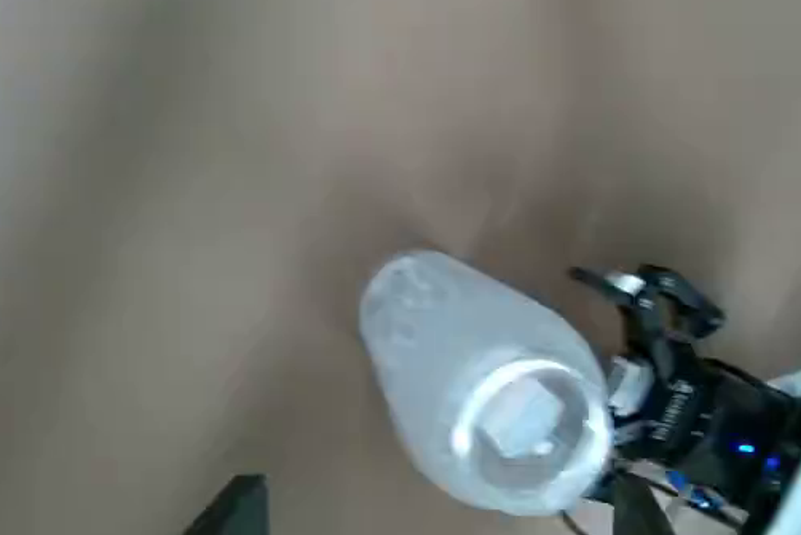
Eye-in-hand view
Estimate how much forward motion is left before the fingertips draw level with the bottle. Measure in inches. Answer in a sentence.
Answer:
The remaining forward travel before the fingers are even with the bottle is 3 inches.
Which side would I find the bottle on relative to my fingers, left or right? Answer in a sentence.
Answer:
Relative to my fingers, the bottle is on my right.
